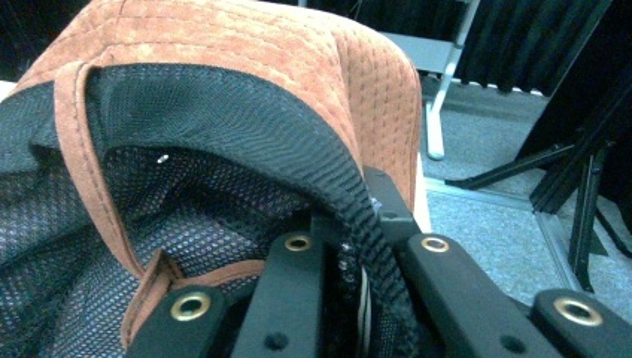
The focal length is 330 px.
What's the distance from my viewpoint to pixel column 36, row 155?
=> approx. 0.078 meters
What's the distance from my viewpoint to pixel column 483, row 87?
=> approx. 2.061 meters
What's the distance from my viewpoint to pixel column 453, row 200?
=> approx. 1.288 meters
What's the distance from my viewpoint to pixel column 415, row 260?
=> approx. 0.069 meters
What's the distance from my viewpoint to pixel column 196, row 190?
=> approx. 0.086 meters
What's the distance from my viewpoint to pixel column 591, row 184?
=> approx. 1.103 meters
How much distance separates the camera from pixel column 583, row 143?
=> approx. 1.070 meters
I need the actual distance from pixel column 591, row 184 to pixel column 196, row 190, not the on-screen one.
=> approx. 1.410 meters
